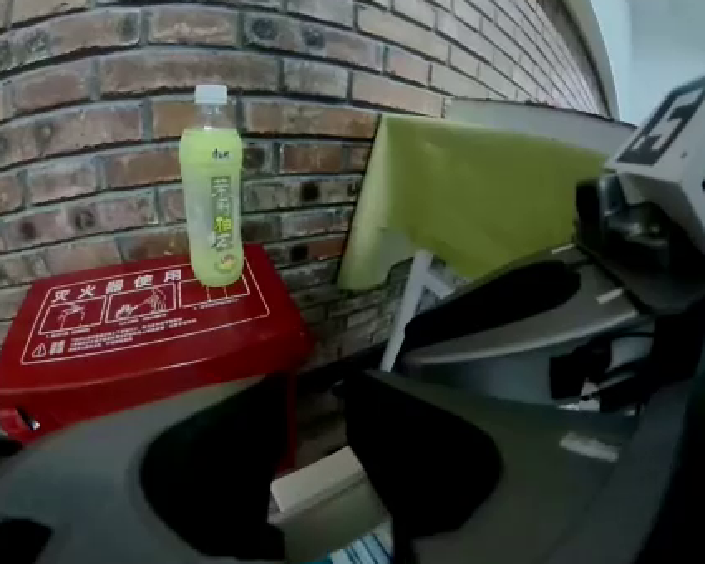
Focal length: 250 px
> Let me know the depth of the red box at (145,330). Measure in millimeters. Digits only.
203
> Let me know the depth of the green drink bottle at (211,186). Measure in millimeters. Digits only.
202
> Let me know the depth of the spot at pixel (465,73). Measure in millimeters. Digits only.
443
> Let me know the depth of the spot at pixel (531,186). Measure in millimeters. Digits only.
239
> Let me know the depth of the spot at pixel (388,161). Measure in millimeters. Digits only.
401
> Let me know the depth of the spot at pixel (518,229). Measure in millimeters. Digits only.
267
